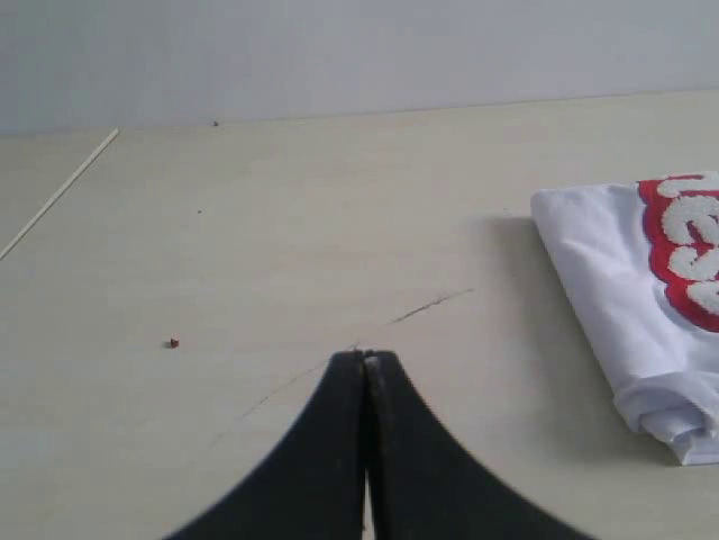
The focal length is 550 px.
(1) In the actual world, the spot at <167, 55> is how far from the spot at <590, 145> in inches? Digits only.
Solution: 18.0
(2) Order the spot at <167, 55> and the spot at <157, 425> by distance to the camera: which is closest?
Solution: spot at <157, 425>
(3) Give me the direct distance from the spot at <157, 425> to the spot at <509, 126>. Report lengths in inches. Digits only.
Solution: 18.0
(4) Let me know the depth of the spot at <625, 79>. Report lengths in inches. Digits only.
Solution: 25.1
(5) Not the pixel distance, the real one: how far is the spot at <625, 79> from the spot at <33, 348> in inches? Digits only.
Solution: 25.2
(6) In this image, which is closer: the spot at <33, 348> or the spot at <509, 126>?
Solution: spot at <33, 348>
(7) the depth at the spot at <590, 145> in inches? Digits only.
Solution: 21.6
